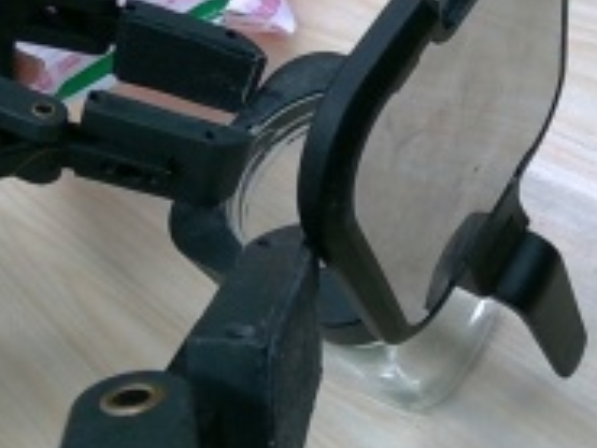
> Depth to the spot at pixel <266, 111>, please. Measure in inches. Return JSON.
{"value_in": 7.9}
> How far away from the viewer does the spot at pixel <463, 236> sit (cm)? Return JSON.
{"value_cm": 13.5}
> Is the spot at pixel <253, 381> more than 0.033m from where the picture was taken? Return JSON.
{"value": true}
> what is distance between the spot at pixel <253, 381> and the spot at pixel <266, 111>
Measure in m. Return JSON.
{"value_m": 0.139}
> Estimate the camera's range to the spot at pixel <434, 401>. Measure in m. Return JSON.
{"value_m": 0.227}
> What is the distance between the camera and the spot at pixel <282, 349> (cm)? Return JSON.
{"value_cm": 7.3}
